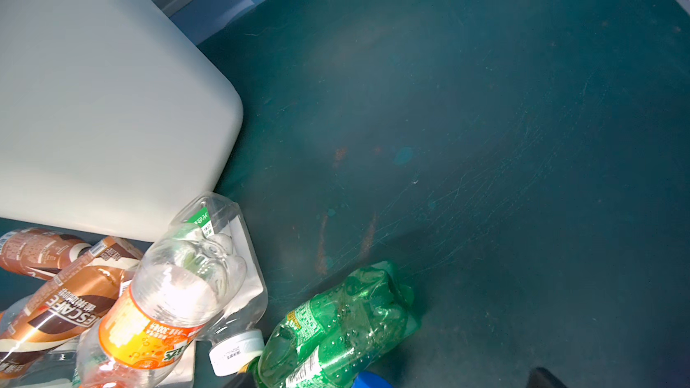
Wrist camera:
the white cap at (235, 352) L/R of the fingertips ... left
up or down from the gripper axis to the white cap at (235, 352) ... down
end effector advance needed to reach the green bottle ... 7.6 cm
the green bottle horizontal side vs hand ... left
